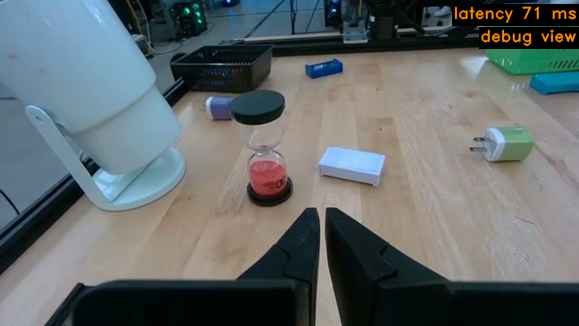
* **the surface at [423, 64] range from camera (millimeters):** 526
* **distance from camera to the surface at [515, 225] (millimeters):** 233
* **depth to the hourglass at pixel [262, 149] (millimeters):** 255
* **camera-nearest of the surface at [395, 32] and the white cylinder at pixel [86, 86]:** white cylinder at pixel [86, 86]
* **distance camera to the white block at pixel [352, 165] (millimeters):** 290
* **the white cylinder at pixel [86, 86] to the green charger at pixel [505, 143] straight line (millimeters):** 369
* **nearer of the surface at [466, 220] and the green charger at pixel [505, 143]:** surface at [466, 220]
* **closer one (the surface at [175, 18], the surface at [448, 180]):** surface at [448, 180]
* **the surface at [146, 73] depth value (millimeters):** 263
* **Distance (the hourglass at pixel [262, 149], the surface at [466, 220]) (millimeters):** 182
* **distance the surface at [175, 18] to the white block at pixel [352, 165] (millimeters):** 4207
